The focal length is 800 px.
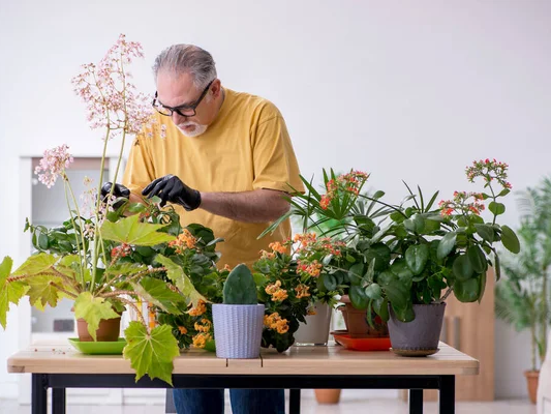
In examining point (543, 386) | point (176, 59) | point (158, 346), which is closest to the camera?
point (158, 346)

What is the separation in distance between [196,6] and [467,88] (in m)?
2.14

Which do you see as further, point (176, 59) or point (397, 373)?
point (176, 59)

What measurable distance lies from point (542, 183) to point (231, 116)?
408 cm

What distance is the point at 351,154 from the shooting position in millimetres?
5980

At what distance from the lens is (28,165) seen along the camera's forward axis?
563 centimetres

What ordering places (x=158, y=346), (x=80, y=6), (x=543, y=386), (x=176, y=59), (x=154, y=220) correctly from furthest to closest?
(x=80, y=6), (x=543, y=386), (x=176, y=59), (x=154, y=220), (x=158, y=346)

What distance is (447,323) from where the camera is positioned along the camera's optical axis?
18.3 feet

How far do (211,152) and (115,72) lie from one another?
2.95 ft

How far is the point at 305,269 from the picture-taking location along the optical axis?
5.34 feet

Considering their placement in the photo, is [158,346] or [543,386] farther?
[543,386]

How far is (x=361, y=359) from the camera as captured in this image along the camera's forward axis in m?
1.53

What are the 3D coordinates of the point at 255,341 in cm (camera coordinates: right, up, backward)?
(-4, -26, -154)

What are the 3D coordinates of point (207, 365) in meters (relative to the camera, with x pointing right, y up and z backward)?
(-0.13, -0.30, -1.49)

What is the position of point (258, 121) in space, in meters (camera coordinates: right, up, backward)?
(-0.05, 0.26, -2.46)

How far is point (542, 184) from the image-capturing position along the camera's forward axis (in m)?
5.96

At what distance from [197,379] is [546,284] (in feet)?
15.8

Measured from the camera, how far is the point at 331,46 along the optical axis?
6020 mm

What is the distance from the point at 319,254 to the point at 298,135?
14.2 ft

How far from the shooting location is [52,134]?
5940 millimetres

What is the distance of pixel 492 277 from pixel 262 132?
3726 millimetres

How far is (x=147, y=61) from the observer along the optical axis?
5.90 meters

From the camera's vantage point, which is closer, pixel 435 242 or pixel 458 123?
pixel 435 242
